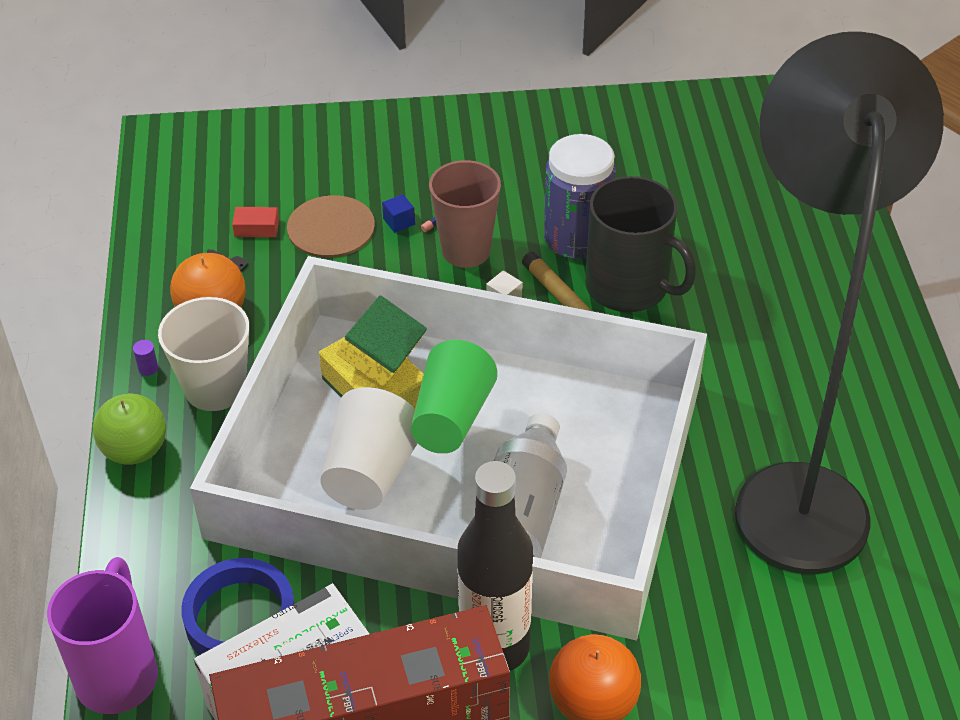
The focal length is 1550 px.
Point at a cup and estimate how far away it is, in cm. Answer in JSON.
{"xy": [465, 223], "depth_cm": 157.9}
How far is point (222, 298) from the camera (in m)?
1.539
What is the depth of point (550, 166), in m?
1.578
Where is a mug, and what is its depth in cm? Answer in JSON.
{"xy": [112, 659], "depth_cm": 123.0}
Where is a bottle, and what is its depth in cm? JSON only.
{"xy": [498, 561], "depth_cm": 119.8}
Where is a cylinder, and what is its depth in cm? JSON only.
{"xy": [145, 357], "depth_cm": 151.8}
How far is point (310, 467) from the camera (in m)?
1.455
